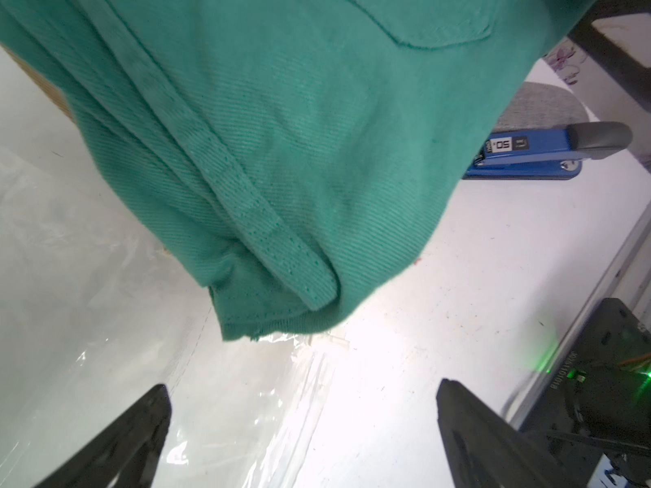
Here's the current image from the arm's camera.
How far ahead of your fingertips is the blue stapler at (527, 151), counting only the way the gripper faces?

Something like 0.208 metres.

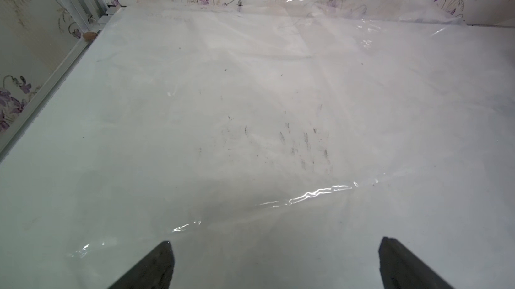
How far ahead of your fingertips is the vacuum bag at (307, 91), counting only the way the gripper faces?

Something like 0.189 metres.

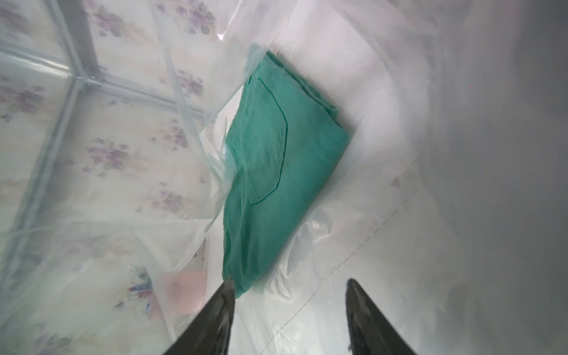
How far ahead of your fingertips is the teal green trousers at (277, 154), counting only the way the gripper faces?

Something like 0.154 metres.

